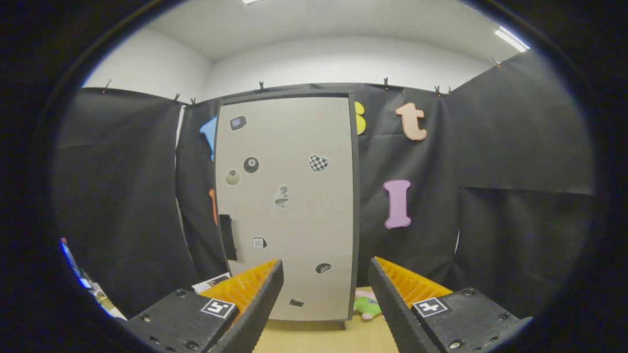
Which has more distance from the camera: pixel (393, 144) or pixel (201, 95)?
Pixel (201, 95).
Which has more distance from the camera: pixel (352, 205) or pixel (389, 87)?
Pixel (389, 87).
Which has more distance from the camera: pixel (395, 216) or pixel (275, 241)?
Pixel (395, 216).
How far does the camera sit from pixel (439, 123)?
92.4 cm.
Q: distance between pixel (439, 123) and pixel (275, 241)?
118.4 cm.
